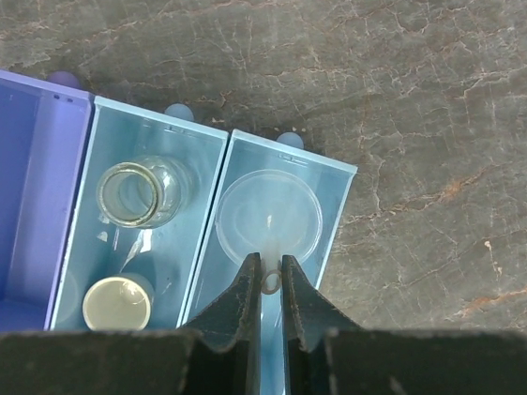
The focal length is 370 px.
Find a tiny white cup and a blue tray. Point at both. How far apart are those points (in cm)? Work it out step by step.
Tiny white cup: pixel (117, 302), depth ≈ 25.1 cm
Blue tray: pixel (103, 249), depth ≈ 26.1 cm
Gap in the image plane ≈ 3.9 cm
Depth gap = 26.1 − 25.1 = 1.0 cm
Distance = √(gap in the image plane² + depth gap²) = √(3.9² + 1.0²) = 4.0 cm
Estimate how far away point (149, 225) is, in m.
0.209
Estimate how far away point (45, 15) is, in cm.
26.0
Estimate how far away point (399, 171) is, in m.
0.288
